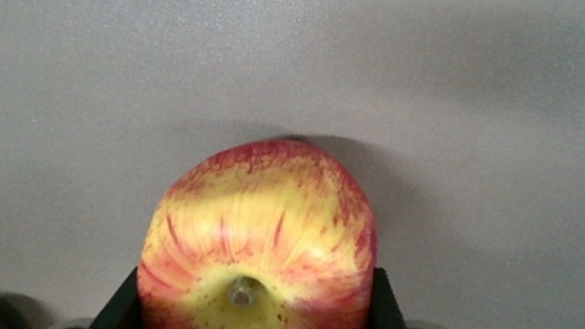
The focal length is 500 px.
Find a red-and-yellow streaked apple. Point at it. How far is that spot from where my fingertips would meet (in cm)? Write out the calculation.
Where the fingertips would meet: at (258, 306), depth ≈ 16.4 cm
Red-and-yellow streaked apple: at (257, 261), depth ≈ 12.4 cm
Ahead = object depth − fingertip depth = 12.4 − 16.4 = -4.0 cm
Right of the fingertips ≈ 0.2 cm
Down from the fingertips ≈ -2.7 cm
Total distance = √(ahead² + right² + down²) = √((-4.0)² + 0.2² + (-2.7)²) = 4.8 cm
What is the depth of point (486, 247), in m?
0.17
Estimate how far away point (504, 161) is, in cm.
16.3
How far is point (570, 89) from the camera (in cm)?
15.4
